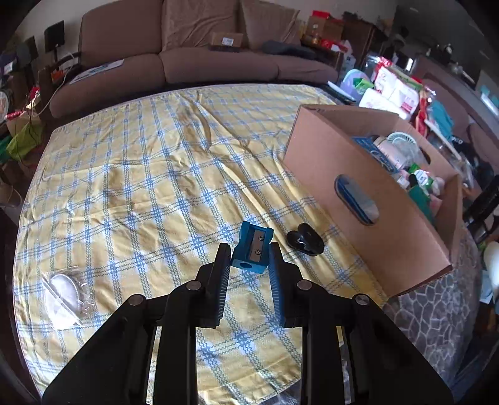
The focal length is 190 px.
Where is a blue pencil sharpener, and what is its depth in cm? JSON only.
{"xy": [253, 251], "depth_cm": 12.4}
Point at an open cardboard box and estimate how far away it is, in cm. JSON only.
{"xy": [374, 224], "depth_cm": 16.1}
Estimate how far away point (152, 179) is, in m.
0.209
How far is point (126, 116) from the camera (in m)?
0.296
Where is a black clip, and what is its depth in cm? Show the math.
Location: (306, 239)
Opposite edges: (296, 250), (316, 232)
Span in pixels = sqrt((316 - 296)**2 + (250 - 232)**2) = 27 px
Actual span ~ 2.6 cm
Depth = focal length * actual span / span in pixels = 190 * 2.6 / 27 = 18.3 cm
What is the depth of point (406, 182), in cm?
23.4
